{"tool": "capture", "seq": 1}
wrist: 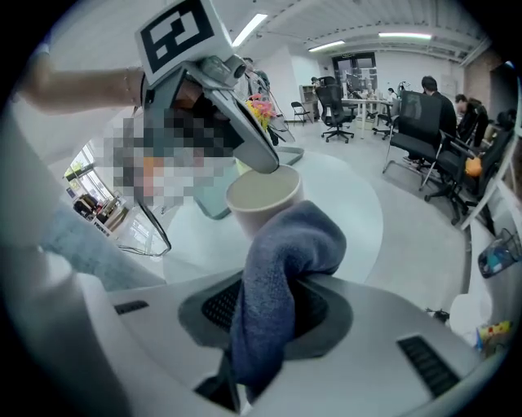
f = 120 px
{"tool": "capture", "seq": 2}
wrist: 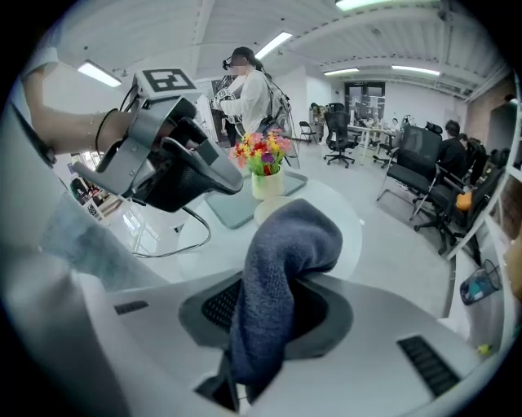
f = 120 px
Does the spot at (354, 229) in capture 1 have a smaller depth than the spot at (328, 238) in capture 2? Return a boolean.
False
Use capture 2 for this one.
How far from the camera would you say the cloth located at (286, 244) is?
79 mm.
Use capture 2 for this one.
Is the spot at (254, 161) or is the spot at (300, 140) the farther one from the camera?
The spot at (300, 140).
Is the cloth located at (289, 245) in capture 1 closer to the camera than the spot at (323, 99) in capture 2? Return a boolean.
True
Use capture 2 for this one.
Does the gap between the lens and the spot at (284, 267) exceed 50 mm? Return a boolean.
True
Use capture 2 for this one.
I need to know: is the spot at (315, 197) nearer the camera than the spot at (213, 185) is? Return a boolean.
False
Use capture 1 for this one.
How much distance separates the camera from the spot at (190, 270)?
175 mm.
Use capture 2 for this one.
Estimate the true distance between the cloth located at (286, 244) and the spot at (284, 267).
15 mm.
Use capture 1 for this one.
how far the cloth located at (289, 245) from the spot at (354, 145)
2410 mm.
